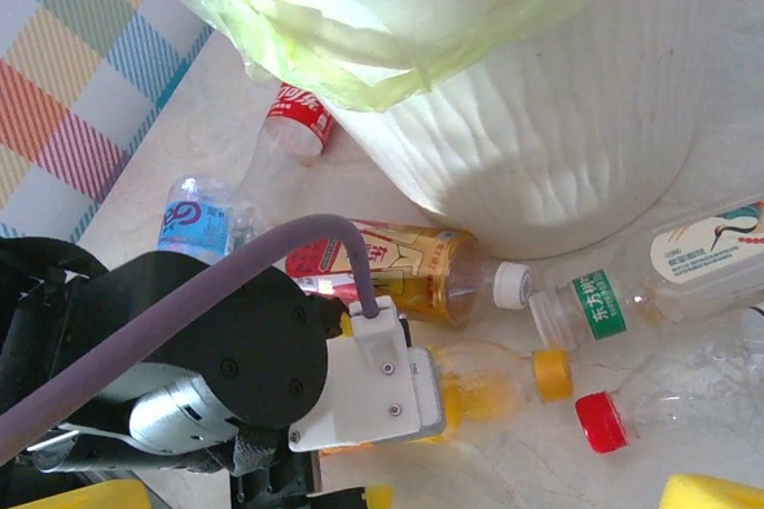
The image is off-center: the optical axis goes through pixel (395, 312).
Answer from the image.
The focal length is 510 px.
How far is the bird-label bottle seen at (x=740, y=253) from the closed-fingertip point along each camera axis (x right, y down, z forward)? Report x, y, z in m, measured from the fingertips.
(0.175, -0.066, 0.165)
